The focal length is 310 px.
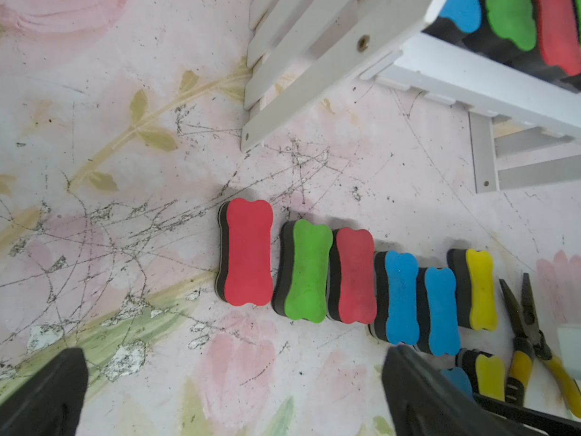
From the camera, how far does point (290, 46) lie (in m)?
0.20

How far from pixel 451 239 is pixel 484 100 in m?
0.22

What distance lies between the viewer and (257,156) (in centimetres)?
26.2

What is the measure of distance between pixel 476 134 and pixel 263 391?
1.148 feet

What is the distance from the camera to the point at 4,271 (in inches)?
6.59

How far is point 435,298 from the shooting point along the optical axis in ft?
1.04

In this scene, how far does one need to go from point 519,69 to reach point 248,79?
0.18m

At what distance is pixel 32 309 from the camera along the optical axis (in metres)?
0.17

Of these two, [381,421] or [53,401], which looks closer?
[53,401]

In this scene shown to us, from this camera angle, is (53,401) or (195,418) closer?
(53,401)

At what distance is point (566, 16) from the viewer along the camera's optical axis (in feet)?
0.64

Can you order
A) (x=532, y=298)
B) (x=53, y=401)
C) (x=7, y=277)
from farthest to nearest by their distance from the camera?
1. (x=532, y=298)
2. (x=7, y=277)
3. (x=53, y=401)

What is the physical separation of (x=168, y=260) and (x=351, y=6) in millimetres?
184

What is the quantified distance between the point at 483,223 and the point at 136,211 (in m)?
0.37

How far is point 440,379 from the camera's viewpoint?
0.294 feet

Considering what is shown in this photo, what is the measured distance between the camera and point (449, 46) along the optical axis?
0.518 feet

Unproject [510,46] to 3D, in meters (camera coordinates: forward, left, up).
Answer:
(0.169, -0.105, 0.080)

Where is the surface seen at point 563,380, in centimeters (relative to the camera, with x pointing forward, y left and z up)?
(41.6, -28.6, -16.0)

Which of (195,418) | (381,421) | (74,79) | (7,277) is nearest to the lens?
(7,277)

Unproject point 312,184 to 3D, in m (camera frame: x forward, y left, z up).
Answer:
(0.287, -0.016, 0.029)

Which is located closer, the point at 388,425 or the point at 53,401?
the point at 53,401

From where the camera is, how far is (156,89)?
222 millimetres

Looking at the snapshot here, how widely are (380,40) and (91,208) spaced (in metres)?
0.19
